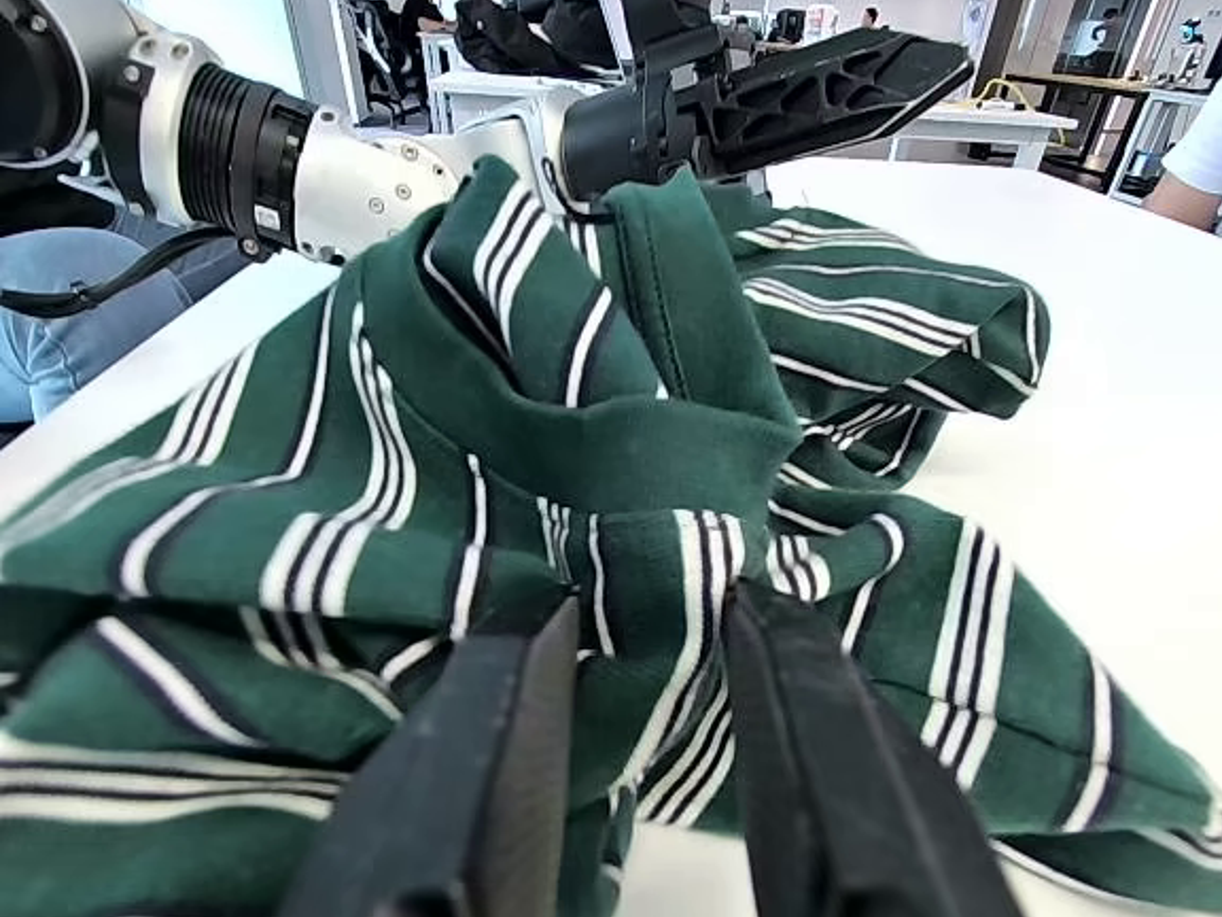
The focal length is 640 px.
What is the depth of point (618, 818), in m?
0.103
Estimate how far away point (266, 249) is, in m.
0.259
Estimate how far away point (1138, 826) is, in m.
0.099
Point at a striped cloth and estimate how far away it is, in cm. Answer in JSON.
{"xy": [505, 453], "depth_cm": 11.6}
